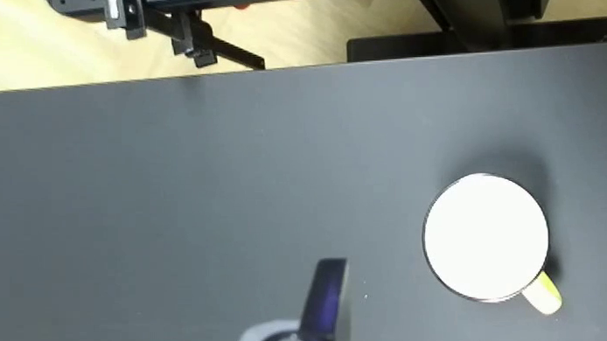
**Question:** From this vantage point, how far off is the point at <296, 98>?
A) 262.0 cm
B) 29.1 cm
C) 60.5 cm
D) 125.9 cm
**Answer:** C) 60.5 cm

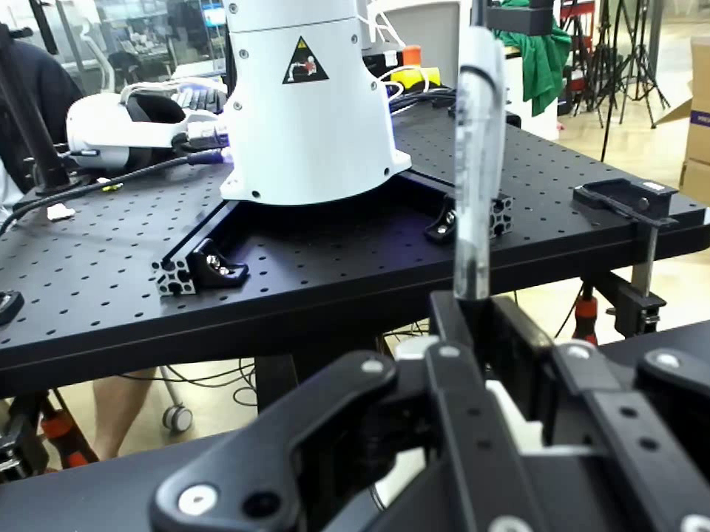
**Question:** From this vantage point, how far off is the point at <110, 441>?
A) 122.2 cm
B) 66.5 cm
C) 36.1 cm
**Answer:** A) 122.2 cm

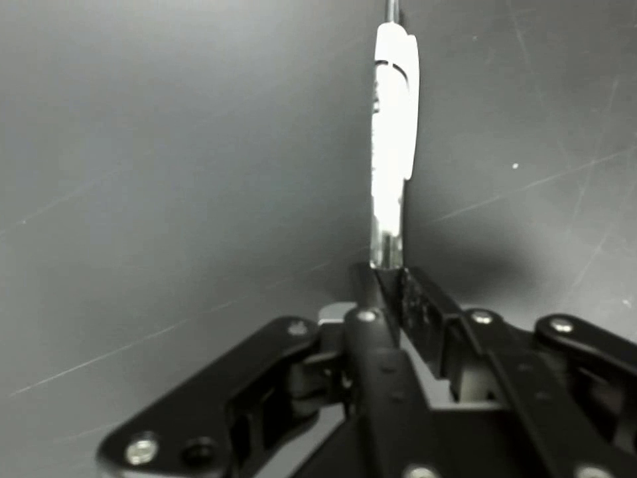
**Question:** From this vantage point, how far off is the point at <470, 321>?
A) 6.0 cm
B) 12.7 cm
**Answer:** B) 12.7 cm

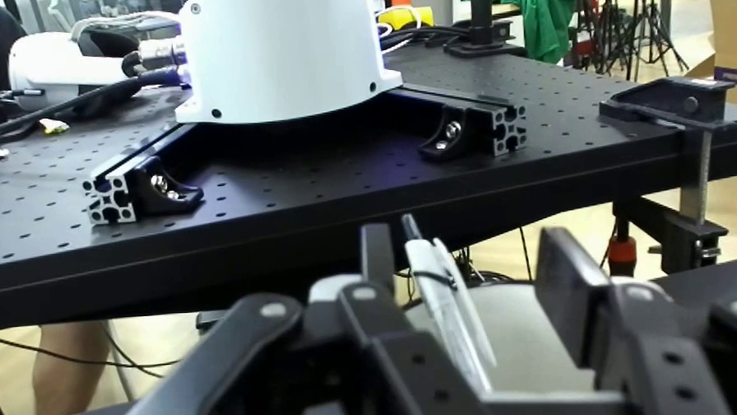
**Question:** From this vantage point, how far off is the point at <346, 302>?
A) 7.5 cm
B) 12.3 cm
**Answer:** B) 12.3 cm

